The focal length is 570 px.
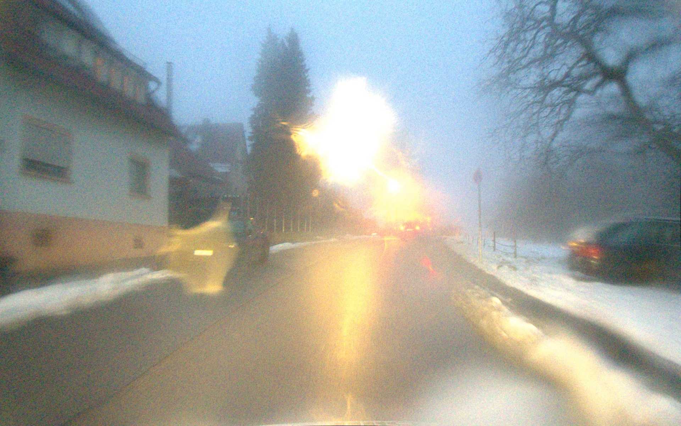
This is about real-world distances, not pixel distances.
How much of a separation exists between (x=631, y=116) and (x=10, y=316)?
13316mm

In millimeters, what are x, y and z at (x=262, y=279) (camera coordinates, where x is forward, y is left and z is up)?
(13786, 2017, -1606)

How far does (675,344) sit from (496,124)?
8.38 m

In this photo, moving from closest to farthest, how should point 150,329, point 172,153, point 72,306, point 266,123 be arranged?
point 150,329 → point 72,306 → point 172,153 → point 266,123

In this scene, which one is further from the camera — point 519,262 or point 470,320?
point 519,262

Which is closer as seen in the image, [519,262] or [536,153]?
[536,153]

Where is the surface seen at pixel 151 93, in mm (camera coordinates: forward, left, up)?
(20389, 6913, 3939)

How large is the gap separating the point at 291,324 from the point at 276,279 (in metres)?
5.80

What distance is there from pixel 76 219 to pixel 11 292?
7.21 m

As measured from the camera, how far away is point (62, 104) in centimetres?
1536

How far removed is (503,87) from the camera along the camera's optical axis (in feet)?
40.5

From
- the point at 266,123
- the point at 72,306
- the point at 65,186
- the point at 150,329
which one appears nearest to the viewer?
the point at 150,329

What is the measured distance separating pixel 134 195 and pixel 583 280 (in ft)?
46.9

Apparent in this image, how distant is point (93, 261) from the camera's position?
54.9ft

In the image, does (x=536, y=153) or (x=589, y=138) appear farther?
(x=589, y=138)

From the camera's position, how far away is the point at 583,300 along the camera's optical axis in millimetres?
8615

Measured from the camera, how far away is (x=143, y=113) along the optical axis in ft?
62.7

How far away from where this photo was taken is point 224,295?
1087cm

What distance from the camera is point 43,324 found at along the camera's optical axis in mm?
7853

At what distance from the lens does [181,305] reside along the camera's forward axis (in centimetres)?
951

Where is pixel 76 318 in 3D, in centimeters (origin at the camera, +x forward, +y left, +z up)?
(851, 400, -154)

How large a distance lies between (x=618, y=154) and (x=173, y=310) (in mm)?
14692

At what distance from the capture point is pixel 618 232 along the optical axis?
1074cm
